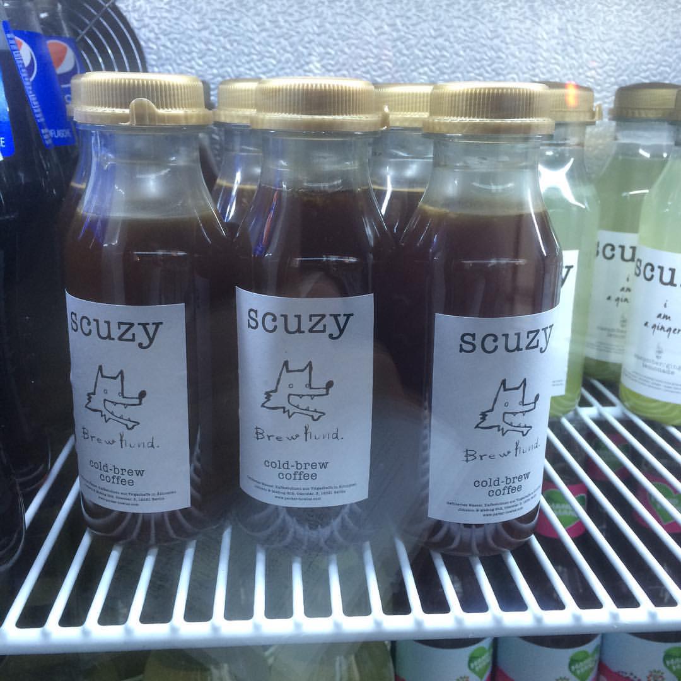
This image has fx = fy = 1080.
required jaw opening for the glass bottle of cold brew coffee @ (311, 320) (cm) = 5.2
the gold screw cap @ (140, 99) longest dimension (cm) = 4.3
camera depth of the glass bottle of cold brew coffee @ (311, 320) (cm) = 39.5
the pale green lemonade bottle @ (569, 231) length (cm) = 15.5
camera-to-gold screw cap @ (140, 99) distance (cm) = 37.3
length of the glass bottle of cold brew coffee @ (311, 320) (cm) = 17.5
